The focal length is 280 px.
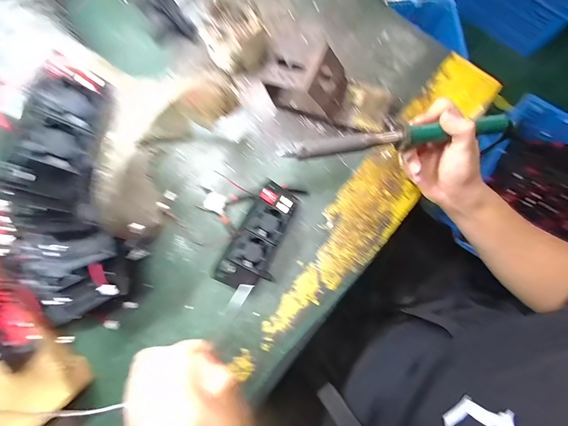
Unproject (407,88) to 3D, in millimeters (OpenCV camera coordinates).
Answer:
(190, -190, 435)

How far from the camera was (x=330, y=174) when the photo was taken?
1.346 ft

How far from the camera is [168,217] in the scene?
38.4 centimetres

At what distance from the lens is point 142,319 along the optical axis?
358mm

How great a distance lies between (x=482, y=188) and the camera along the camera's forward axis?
34.2cm

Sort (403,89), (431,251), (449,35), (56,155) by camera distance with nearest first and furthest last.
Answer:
(56,155), (403,89), (431,251), (449,35)

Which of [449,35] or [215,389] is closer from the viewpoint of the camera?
[215,389]

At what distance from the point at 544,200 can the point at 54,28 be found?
1.291 metres

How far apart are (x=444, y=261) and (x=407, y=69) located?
0.332m

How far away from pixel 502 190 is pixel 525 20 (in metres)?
0.862

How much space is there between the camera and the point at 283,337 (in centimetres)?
36.1

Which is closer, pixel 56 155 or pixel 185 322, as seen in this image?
pixel 56 155

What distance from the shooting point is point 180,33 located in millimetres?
433

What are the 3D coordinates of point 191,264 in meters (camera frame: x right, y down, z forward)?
(-0.122, 0.068, 0.375)

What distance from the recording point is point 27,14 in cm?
32.5

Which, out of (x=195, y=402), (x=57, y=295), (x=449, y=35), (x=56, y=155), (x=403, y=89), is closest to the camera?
(x=195, y=402)

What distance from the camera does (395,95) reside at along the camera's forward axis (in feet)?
1.418

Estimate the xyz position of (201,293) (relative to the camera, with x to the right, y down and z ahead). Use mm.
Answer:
(-106, 104, 367)

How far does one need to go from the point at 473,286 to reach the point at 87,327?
59.1 centimetres

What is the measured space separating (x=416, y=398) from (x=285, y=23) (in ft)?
1.852

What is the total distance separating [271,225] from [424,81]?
0.332 metres

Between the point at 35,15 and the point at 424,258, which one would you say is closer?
the point at 35,15

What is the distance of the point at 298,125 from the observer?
1.396 feet
